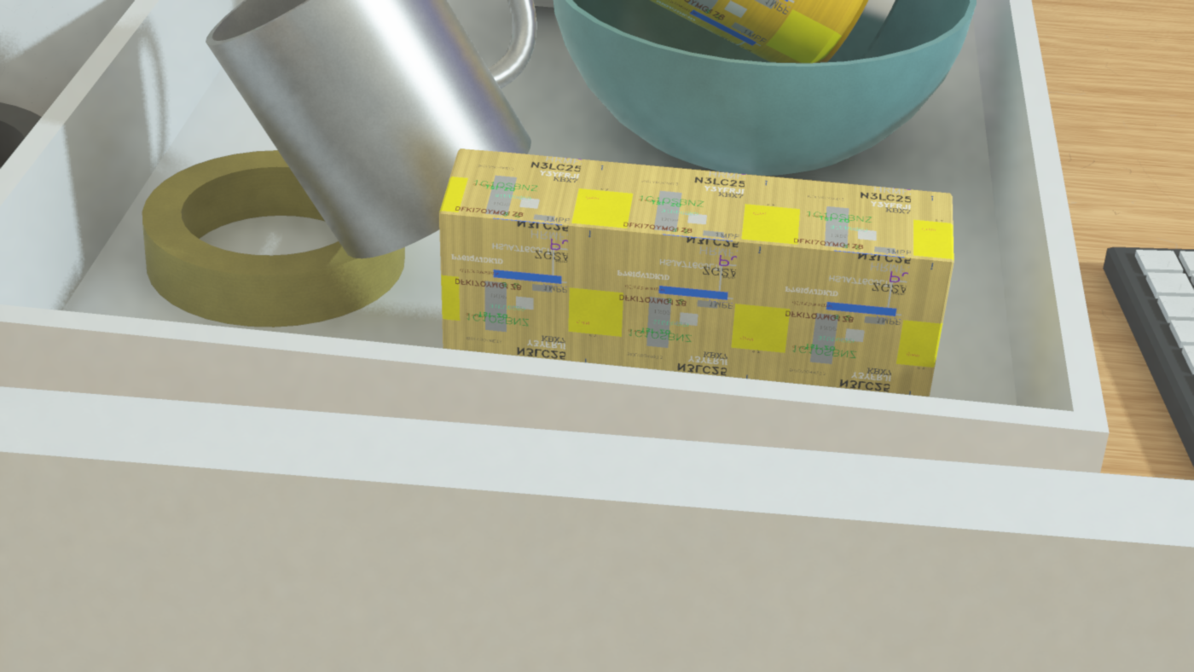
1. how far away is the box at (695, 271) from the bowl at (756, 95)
About 171 mm, straight-line.
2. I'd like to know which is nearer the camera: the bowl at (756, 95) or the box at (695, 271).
I'd say the box.
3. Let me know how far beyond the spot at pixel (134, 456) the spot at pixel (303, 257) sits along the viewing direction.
Approximately 444 mm.
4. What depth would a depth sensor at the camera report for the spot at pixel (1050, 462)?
I'd estimate 644 mm.
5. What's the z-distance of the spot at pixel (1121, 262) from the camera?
Maybe 854 mm.
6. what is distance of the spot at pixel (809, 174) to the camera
About 933 mm from the camera.
